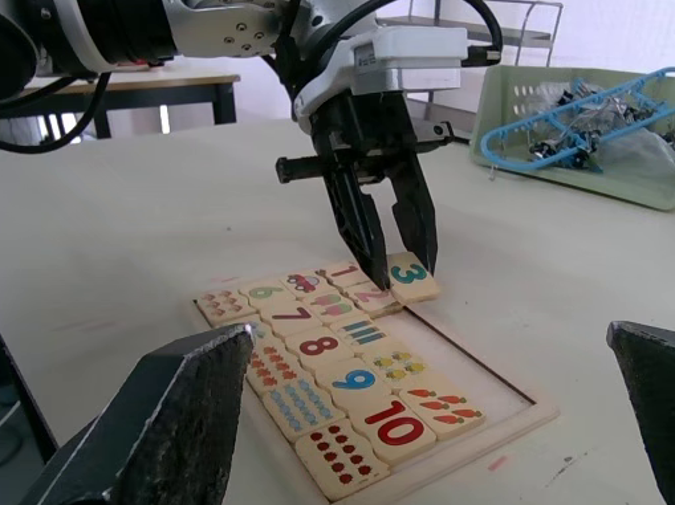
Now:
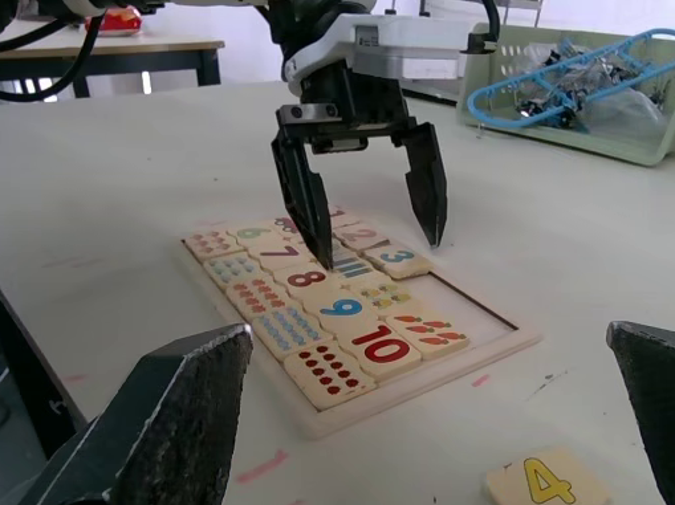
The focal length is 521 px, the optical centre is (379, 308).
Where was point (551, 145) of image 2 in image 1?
[565, 187]
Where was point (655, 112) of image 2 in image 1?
[670, 152]
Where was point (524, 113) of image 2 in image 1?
[538, 154]
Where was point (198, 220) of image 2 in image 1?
[210, 276]
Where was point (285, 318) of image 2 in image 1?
[297, 393]
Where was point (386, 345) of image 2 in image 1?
[400, 424]
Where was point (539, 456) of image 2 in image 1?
out of view
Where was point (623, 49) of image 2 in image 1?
[637, 88]
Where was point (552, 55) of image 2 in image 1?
[565, 94]
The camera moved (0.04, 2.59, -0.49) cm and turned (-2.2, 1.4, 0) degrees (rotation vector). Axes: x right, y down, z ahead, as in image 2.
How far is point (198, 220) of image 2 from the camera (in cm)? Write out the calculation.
In image 1: (210, 276)
Lens distortion: small
Without the rotation = (210, 276) rotated by (2.2, -1.4, 0) degrees = (195, 256)
Shift in y = 256 − 220 = 36 px
Pixels from centre = 256 − 308 = -52 px
Depth = (focal length × move down − pixels from centre × move ahead) ÷ shift = (521 × 2.59 − (-52) × (-0.49)) ÷ 36 = (1349.39 − 25.48) ÷ 36 = 1323.91 ÷ 36 = 36.8 cm
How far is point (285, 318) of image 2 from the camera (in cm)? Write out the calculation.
In image 1: (297, 393)
Lens distortion: small
Without the rotation = (297, 393) rotated by (2.2, -1.4, 0) degrees = (284, 373)
Shift in y = 373 − 318 = 55 px
Pixels from centre = 373 − 308 = 65 px
Depth = (focal length × move down − pixels from centre × move ahead) ÷ shift = (521 × 2.59 − 65 × (-0.49)) ÷ 55 = (1349.39 − (-31.85)) ÷ 55 = 1381.24 ÷ 55 = 25.1 cm
